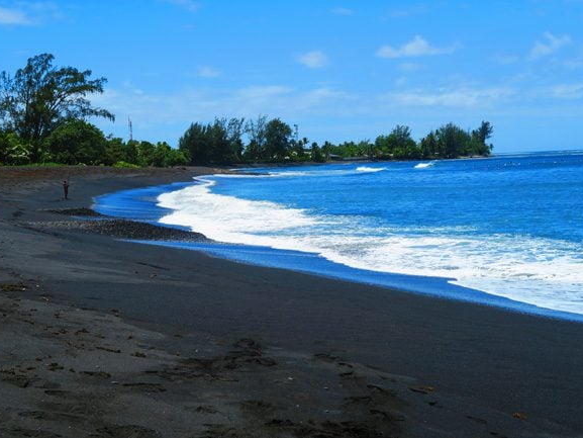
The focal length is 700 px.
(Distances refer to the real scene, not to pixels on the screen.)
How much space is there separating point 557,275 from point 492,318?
151 inches

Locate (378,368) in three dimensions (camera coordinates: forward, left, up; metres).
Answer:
(5.88, -0.73, -1.25)

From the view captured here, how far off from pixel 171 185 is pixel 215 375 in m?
48.9

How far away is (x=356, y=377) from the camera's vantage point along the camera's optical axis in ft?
18.1

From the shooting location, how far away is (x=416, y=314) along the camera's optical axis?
8.53 m

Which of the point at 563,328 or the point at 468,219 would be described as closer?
the point at 563,328

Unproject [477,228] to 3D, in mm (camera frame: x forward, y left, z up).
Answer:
(19957, -5280, -259)

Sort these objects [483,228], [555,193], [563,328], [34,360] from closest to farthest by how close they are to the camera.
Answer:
[34,360], [563,328], [483,228], [555,193]

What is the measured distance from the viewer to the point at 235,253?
14776 mm

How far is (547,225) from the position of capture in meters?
20.5

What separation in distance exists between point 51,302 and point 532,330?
17.2 ft

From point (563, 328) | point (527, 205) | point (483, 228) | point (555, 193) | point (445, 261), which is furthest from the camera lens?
point (555, 193)

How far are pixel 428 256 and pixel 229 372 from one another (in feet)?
31.0

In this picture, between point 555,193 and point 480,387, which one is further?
point 555,193

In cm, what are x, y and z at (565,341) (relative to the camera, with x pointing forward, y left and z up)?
(723, -281, -126)

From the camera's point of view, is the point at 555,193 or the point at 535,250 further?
the point at 555,193

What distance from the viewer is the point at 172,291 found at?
913 centimetres

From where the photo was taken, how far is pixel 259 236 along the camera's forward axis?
18.7 metres

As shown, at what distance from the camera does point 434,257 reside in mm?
14091

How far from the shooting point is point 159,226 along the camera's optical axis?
20563mm

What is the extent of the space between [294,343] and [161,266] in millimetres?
5504

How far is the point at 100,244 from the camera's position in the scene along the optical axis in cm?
1465

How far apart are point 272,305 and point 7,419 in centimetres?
498
